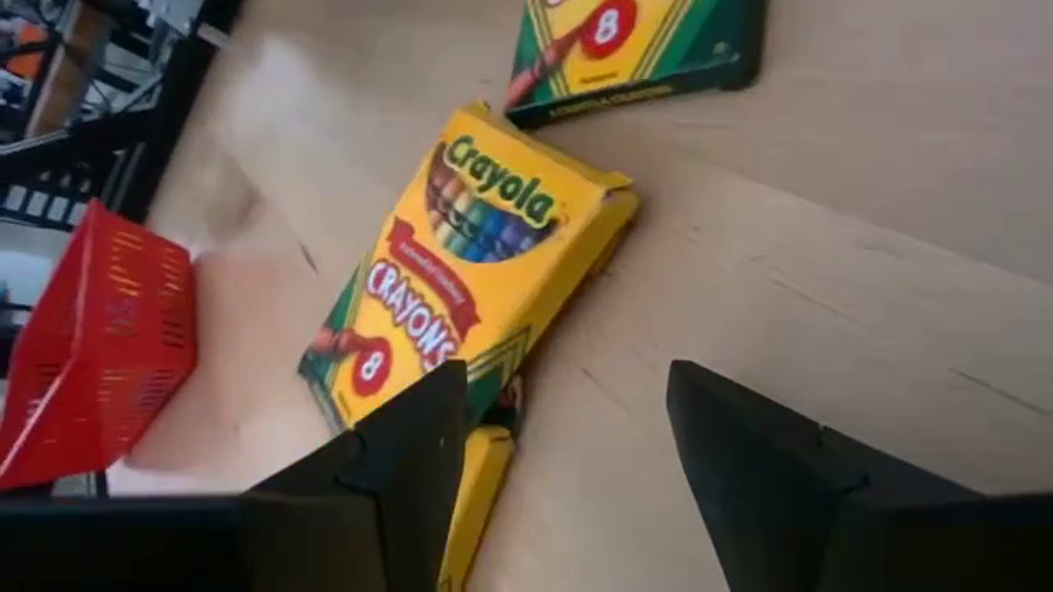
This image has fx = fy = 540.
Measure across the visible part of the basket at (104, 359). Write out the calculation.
Physical size: about 15.9 cm
Edge pixels: (38, 483), (164, 241)
Size in the image = sqrt((164 - 38)^2 + (483 - 241)^2) = 273 px
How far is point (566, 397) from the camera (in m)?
0.137
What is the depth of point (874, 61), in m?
0.108
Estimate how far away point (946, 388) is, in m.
0.090
